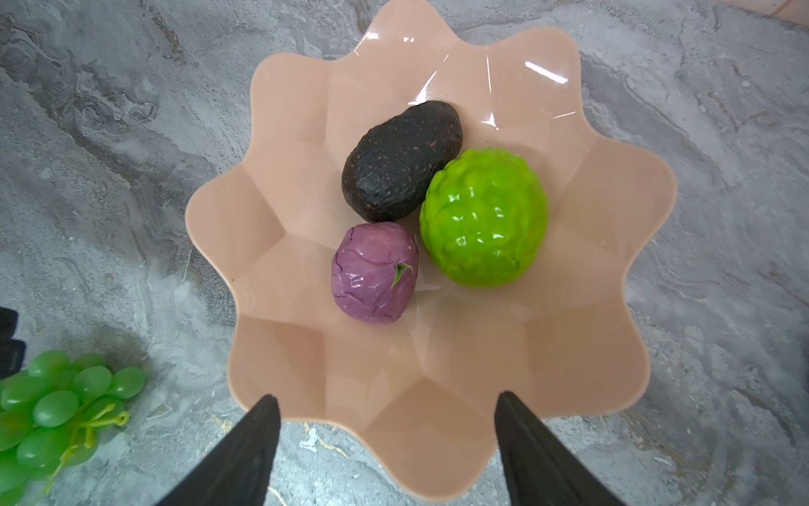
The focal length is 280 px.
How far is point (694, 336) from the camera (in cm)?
18.7
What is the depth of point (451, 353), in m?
0.173
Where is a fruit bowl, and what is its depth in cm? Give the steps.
Pixel: (405, 382)
Edges: (232, 346), (618, 142)
Apparent size = sqrt((618 - 232)^2 + (346 - 142)^2) = 437 px
Physical size: about 23.5 cm
Distance from the camera = focal length * physical size / apparent size = 280 * 23.5 / 437 = 15.1 cm
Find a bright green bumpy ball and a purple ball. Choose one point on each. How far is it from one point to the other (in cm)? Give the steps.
Bright green bumpy ball: pixel (484, 209), depth: about 13.7 cm
Purple ball: pixel (375, 266), depth: about 15.1 cm
Gap across the image: about 6.0 cm
Depth gap = 15.1 - 13.7 = 1.4 cm
Distance = sqrt(gap across the image^2 + depth gap^2) = sqrt(6.0^2 + 1.4^2) = 6.2 cm
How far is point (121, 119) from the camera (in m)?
0.261
